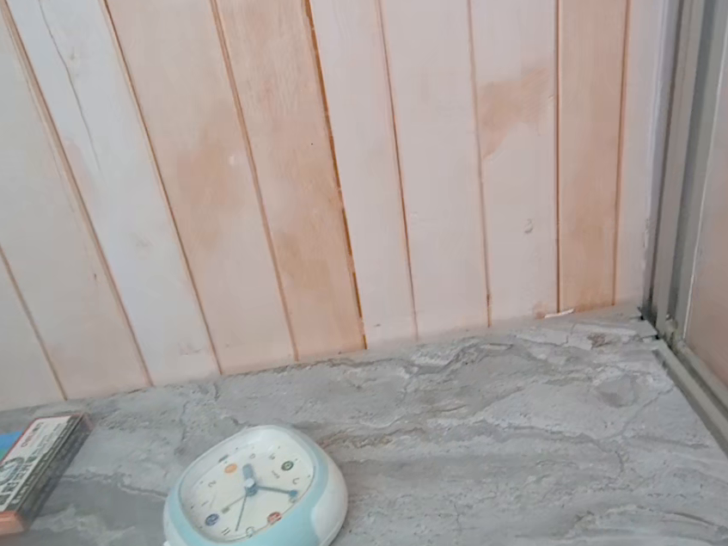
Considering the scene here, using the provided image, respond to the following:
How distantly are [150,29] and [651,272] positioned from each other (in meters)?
0.452

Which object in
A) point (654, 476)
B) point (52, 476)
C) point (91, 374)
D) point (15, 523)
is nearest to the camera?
point (654, 476)

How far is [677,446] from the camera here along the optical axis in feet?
1.153

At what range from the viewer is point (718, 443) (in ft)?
1.143

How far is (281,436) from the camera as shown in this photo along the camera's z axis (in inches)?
14.93

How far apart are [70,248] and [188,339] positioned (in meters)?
0.117

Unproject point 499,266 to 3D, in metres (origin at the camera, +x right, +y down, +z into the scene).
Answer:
(0.124, -0.004, 0.517)

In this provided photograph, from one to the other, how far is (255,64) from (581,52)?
0.826 feet

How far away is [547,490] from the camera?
1.132 feet

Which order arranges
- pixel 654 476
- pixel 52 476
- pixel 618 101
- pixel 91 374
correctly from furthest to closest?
1. pixel 91 374
2. pixel 618 101
3. pixel 52 476
4. pixel 654 476

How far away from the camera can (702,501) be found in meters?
0.314

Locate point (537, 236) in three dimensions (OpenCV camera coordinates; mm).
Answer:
(156, -30, 506)

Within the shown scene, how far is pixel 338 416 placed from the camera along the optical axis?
0.440 meters

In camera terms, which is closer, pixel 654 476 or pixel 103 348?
pixel 654 476

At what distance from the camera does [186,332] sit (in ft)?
1.762

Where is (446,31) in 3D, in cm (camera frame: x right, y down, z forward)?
(6.4, -17.1, 44.2)

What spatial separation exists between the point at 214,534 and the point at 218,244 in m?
0.245

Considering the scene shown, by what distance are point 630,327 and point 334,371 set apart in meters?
0.252

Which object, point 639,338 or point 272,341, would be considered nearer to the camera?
point 639,338

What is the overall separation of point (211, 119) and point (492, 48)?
223mm

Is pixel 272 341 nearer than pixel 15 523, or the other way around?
pixel 15 523

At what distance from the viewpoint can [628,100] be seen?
461mm

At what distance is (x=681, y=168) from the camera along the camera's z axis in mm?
452
